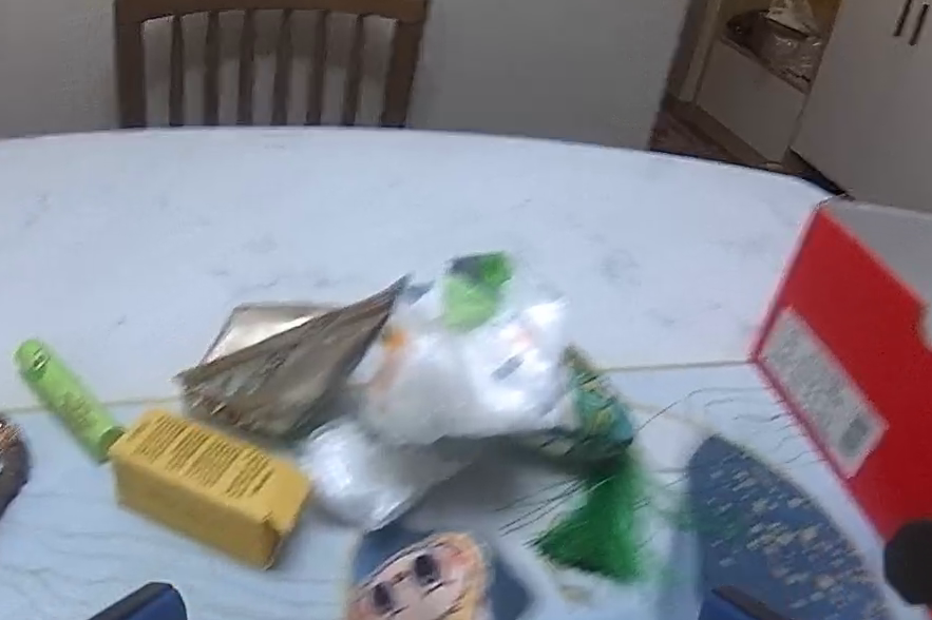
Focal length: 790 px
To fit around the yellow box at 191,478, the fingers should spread 4.2 cm.
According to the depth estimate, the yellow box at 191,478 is 27.9 cm from the camera.
